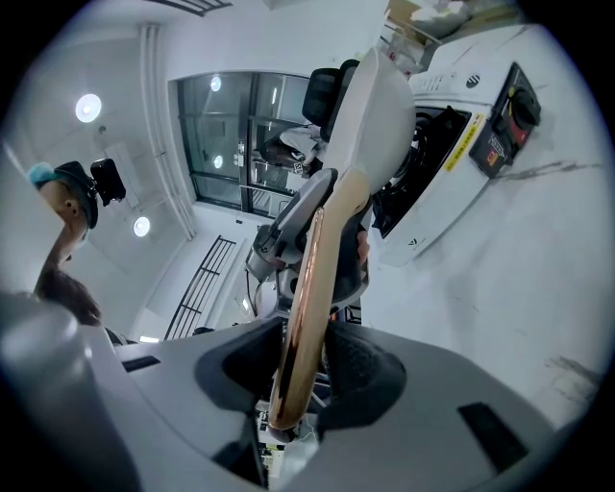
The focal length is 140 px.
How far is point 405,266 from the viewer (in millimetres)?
242

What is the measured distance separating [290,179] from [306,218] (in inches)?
137.20

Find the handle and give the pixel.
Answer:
(312, 287)

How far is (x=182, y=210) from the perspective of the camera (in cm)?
358.9

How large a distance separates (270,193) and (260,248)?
3.85 metres

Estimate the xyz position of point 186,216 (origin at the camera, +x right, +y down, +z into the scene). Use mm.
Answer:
(-3727, -1032, 3832)

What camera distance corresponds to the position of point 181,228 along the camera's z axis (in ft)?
13.26

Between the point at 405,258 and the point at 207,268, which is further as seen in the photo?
the point at 207,268

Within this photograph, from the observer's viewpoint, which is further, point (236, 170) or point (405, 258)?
point (236, 170)

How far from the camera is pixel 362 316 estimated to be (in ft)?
1.10

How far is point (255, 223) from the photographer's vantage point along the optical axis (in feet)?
13.50

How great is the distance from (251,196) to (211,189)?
1328mm

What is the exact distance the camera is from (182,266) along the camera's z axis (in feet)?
12.33

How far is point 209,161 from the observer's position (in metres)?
3.07

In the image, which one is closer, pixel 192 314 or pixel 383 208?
pixel 383 208

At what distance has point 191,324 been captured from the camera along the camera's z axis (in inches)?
123.14

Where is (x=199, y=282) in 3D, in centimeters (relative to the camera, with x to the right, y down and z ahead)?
(-313.5, 98.9, 375.1)

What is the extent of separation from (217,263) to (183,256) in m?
1.27
